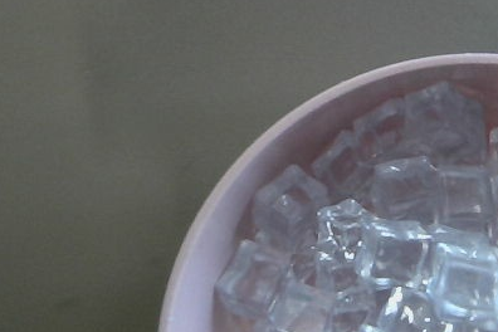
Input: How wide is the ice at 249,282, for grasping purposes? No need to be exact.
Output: Around 2 centimeters.
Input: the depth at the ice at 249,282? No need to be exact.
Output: Around 23 centimeters.
